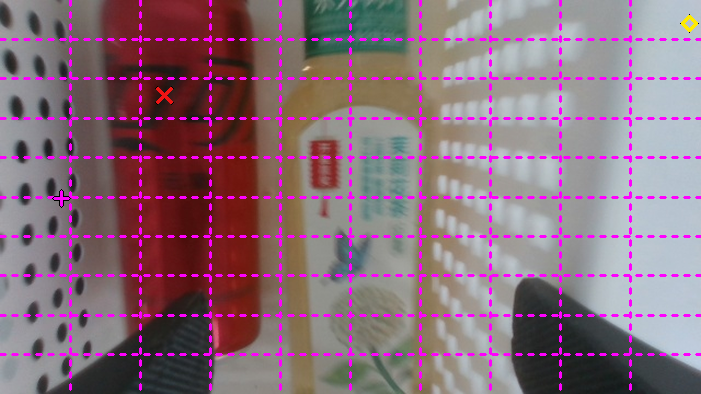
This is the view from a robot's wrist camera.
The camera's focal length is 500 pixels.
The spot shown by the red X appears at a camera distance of 172 mm.
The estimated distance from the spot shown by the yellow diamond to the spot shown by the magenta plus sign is 311 mm.
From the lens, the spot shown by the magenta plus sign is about 216 mm away.
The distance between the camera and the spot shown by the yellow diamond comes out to 250 mm.
